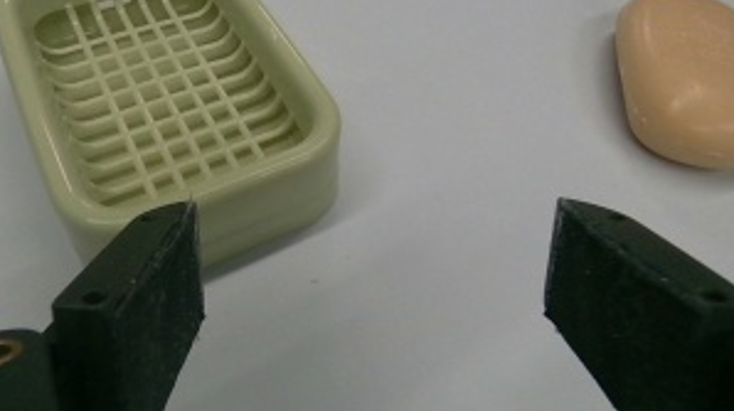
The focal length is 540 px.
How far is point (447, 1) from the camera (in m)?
0.250
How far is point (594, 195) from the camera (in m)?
0.189
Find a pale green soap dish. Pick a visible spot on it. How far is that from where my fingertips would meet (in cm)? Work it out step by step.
Where the fingertips would meet: at (366, 240), depth ≈ 11.4 cm
Pale green soap dish: at (176, 104), depth ≈ 18.1 cm
Forward = object depth - fingertip depth = 18.1 - 11.4 = 6.7 cm
Right of the fingertips ≈ -5.9 cm
Down from the fingertips ≈ -4.1 cm
Distance = sqrt(forward^2 + right^2 + down^2) = sqrt(6.7^2 + (-5.9)^2 + (-4.1)^2) = 9.8 cm
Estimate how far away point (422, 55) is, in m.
0.226
